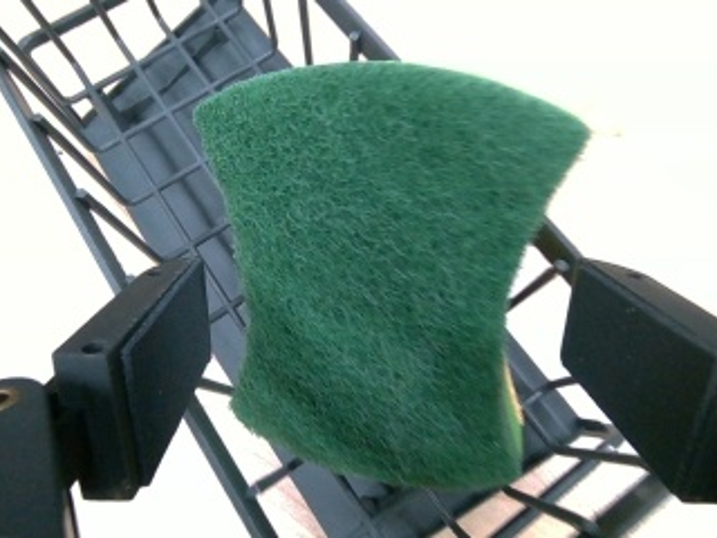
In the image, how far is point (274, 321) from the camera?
0.11 meters

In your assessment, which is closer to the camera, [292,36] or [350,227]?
[350,227]

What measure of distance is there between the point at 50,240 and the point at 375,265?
189 millimetres

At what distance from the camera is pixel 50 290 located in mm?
213

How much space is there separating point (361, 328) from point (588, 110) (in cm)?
19.9

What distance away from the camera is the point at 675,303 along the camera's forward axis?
0.253ft

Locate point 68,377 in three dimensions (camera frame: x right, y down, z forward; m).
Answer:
(-0.037, 0.014, 0.062)

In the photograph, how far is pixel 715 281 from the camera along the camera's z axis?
0.22m

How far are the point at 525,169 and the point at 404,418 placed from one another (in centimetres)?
6.1

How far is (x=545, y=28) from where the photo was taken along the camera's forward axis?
259 millimetres

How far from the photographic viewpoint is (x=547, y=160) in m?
0.09

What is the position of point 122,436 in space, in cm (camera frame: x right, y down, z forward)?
(-3.2, 2.2, 6.4)

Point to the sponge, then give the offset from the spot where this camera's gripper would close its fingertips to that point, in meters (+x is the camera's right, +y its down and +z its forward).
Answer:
(382, 270), offset (-0.001, -0.006, -0.011)

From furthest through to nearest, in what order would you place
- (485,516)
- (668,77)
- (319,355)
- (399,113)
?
(668,77) > (485,516) > (319,355) > (399,113)

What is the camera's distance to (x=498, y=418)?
0.357ft

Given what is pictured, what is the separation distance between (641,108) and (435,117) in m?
0.20

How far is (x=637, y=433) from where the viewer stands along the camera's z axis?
0.08 meters

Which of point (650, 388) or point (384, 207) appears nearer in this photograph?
point (650, 388)
